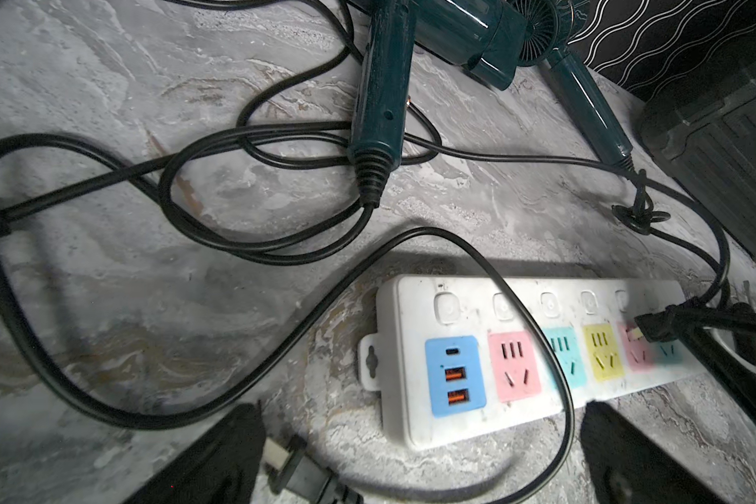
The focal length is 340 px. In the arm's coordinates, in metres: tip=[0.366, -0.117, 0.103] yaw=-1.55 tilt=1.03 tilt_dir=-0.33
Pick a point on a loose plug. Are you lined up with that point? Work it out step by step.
Loose plug: pixel (304, 473)
Going straight down, the gripper lands at: (330, 419)
Offset right in the image: about -0.015 m
Offset up in the image: about -0.018 m
Image right, in the arm's axes = (cos(yaw), sin(yaw)) = (cos(-1.55), sin(-1.55)) = (0.021, -1.000)
Image up, in the arm's axes = (-sin(yaw), cos(yaw)) = (1.000, 0.021)
Move = offset right * image right + offset up * image up = -0.015 * (0.021, -1.000) + (-0.018) * (1.000, 0.021) = (-0.018, 0.015) m
Goal = tip + move = (0.366, -0.117) + (-0.018, 0.015) = (0.348, -0.102) m
Length of the move = sqrt((-0.018)^2 + 0.015^2) = 0.023 m
Lined up (within 0.02 m)? 0.023 >= 0.02, so no
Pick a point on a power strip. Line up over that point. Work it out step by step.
Power strip: pixel (407, 302)
Going straight down, the gripper lands at: (330, 419)
Offset right in the image: about 0.025 m
Offset up in the image: about 0.051 m
Image right, in the arm's axes = (cos(yaw), sin(yaw)) = (cos(-1.55), sin(-1.55)) = (0.021, -1.000)
Image up, in the arm's axes = (-sin(yaw), cos(yaw)) = (1.000, 0.021)
Move = offset right * image right + offset up * image up = 0.025 * (0.021, -1.000) + 0.051 * (1.000, 0.021) = (0.052, -0.024) m
Goal = tip + move = (0.366, -0.117) + (0.052, -0.024) = (0.418, -0.141) m
Length of the move = sqrt(0.052^2 + (-0.024)^2) = 0.057 m
Already lined up (within 0.02 m)? 0.057 >= 0.02, so no
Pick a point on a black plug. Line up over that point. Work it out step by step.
Black plug: pixel (650, 327)
Going straight down, the gripper lands at: (330, 419)
Offset right in the image: about 0.215 m
Offset up in the image: about 0.055 m
Image right, in the arm's axes = (cos(yaw), sin(yaw)) = (cos(-1.55), sin(-1.55)) = (0.021, -1.000)
Image up, in the arm's axes = (-sin(yaw), cos(yaw)) = (1.000, 0.021)
Move = offset right * image right + offset up * image up = 0.215 * (0.021, -1.000) + 0.055 * (1.000, 0.021) = (0.060, -0.214) m
Goal = tip + move = (0.366, -0.117) + (0.060, -0.214) = (0.426, -0.331) m
Length of the move = sqrt(0.060^2 + (-0.214)^2) = 0.222 m
Already lined up (within 0.02 m)? 0.222 >= 0.02, so no
